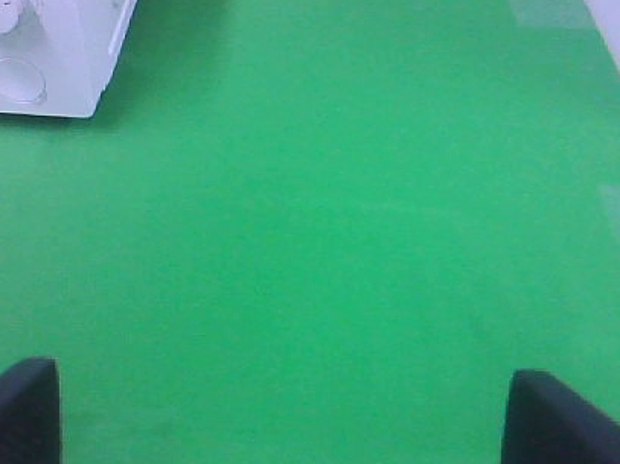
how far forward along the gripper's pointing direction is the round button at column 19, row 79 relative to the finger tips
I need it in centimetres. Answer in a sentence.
Only counting the approach direction, the round button at column 19, row 79 is forward of the fingertip plane by 38.9 cm.
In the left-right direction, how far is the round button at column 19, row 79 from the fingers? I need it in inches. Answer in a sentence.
The side offset from the fingertips to the round button at column 19, row 79 works out to 6.5 in left.
